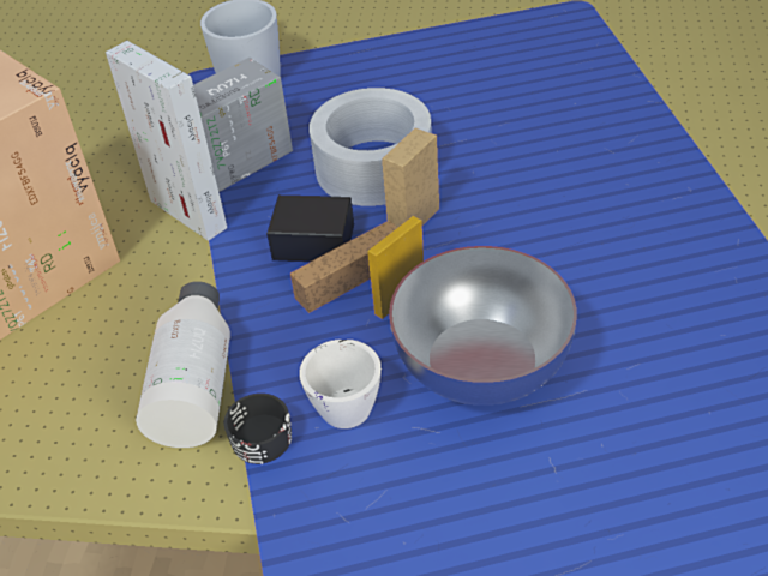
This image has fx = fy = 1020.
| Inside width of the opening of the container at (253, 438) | 4.0cm |
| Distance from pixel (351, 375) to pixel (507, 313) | 12.6cm |
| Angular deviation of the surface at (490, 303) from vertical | 43 deg |
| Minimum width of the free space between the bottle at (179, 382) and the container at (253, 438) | 0.5cm |
